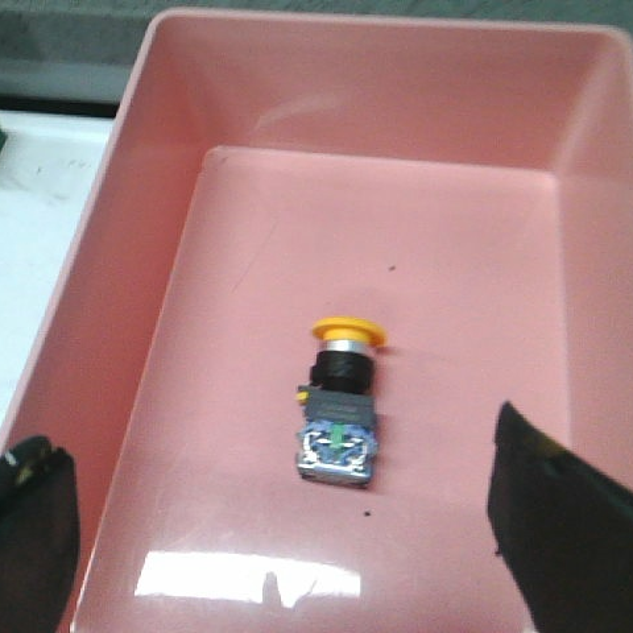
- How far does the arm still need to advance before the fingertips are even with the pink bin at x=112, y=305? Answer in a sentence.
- For the fingertips to be even with the pink bin at x=112, y=305, the arm must advance 19.1 cm.
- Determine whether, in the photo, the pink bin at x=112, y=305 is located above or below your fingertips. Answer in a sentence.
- In the photo, the pink bin at x=112, y=305 is above the fingertips.
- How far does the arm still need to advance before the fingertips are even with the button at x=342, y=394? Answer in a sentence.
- For the fingertips to be even with the button at x=342, y=394, the arm must advance 17.2 cm.
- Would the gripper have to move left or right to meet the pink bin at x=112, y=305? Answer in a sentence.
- To reach the pink bin at x=112, y=305, the hand has to go left.
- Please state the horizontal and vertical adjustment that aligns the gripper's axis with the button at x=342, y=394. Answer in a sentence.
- The alignment correction needed for the button at x=342, y=394 in the gripper's frame is 3.1 cm right and 7.7 cm down.
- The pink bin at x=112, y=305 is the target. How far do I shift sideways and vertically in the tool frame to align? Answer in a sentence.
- The sideways and vertical offset from the gripper's axis to the pink bin at x=112, y=305 is 7.7 cm left and 3.9 cm down.
